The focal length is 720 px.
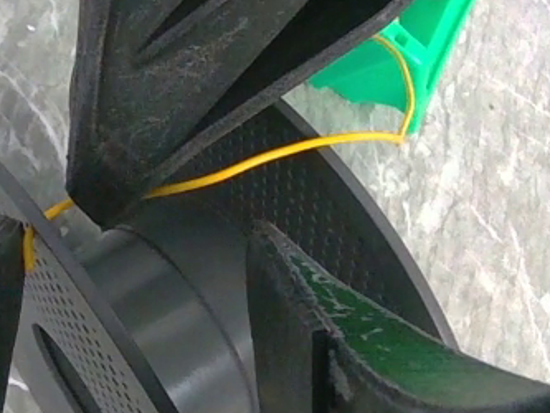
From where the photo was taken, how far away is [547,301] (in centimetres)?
47.5

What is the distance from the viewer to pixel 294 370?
98 mm

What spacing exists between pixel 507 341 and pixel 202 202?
0.999 ft

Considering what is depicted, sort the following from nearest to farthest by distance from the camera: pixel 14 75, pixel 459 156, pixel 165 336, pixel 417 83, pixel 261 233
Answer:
pixel 261 233 → pixel 165 336 → pixel 14 75 → pixel 417 83 → pixel 459 156

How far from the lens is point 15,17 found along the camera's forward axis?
319 millimetres

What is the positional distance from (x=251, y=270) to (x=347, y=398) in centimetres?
6.7

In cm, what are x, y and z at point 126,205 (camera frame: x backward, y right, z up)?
(-15.2, -3.2, 0.0)

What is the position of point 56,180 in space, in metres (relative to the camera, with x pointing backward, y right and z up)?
(-0.324, -0.103, 0.012)

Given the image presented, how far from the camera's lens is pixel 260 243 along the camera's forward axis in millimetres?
126

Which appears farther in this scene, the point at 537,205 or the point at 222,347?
the point at 537,205

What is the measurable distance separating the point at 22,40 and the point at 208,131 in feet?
0.686

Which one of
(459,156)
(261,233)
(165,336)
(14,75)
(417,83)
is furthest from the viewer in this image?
(459,156)

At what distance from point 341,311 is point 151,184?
0.067m

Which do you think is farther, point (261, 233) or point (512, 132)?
point (512, 132)

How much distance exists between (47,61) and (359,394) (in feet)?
0.967

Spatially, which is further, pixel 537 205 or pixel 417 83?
pixel 537 205

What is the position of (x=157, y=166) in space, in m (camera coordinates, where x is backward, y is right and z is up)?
(-0.151, -0.025, 0.009)

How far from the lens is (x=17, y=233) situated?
135 mm

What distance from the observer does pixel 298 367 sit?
0.094 meters

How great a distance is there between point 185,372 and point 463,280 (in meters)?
0.282

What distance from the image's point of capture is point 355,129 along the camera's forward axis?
16.29 inches

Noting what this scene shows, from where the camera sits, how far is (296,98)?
39.5 centimetres

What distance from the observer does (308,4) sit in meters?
0.149
